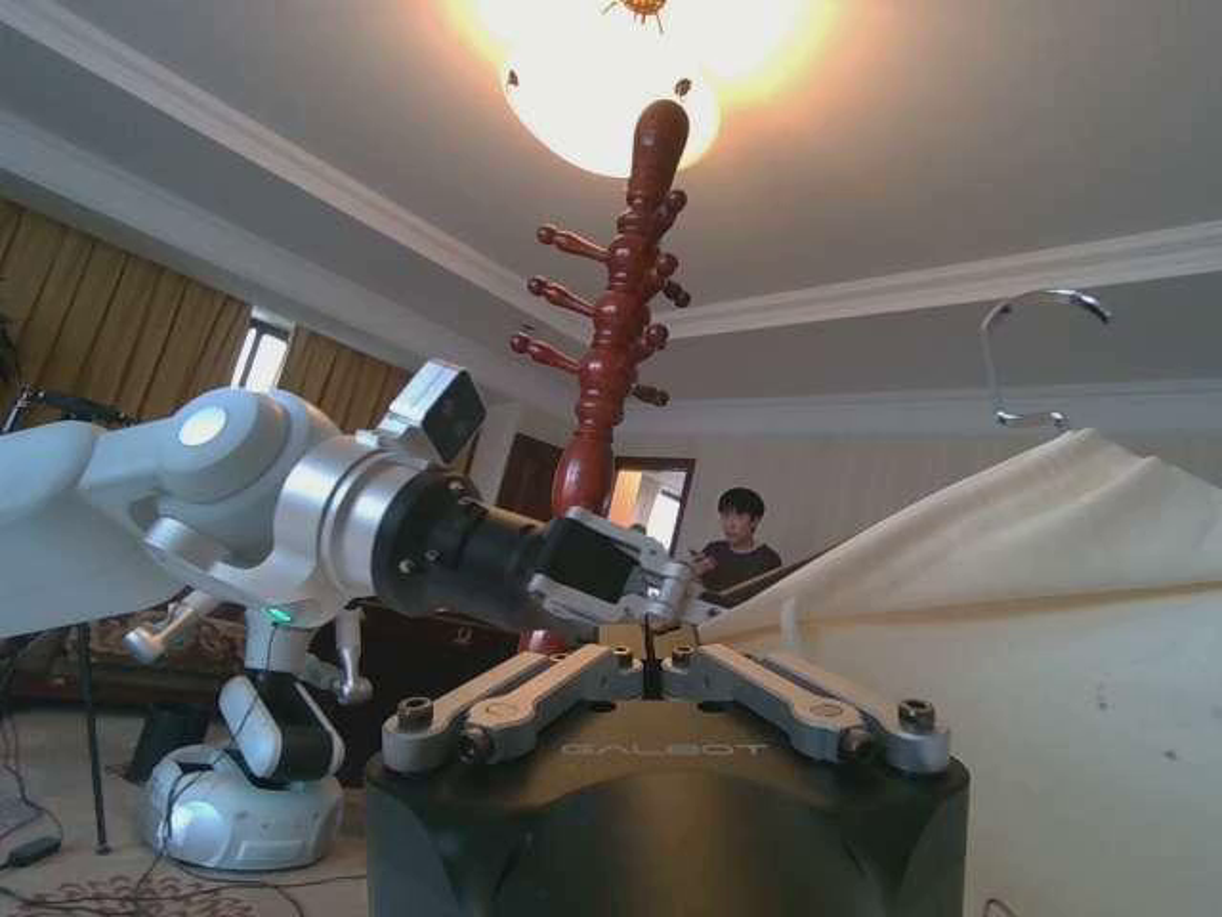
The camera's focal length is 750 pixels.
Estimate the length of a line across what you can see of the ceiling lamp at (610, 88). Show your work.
Physical size ≈ 54.1 cm
Edge pixels: (503, 88), (711, 88)
Apparent size = 711 - 503 = 208 px
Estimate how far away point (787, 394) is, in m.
4.58
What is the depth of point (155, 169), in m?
3.60
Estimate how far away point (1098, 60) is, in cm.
188.1
